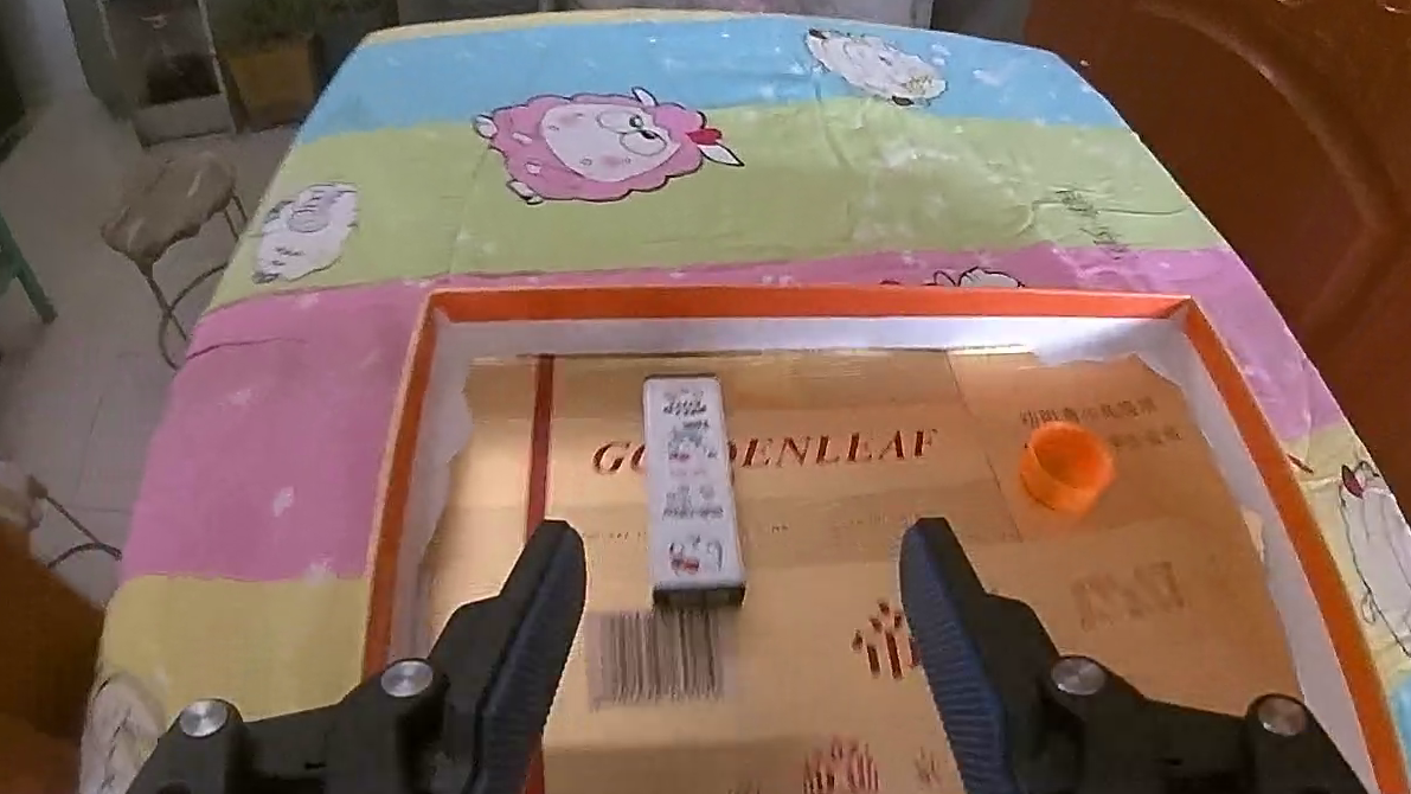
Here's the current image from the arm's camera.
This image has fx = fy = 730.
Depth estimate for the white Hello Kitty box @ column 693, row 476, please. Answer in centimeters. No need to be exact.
The camera is 21 cm from the white Hello Kitty box @ column 693, row 476.
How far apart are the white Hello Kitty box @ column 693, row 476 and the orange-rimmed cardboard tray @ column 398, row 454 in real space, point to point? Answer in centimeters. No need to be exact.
My estimate is 9 cm.
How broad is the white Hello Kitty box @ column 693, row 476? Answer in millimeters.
Looks like 25 mm.
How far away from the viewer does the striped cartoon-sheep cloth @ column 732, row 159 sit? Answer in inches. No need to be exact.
Around 14 in.
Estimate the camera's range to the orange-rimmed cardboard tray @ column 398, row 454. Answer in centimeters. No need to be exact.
Looks like 19 cm.
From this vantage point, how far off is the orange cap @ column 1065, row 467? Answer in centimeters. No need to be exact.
Estimated at 23 cm.
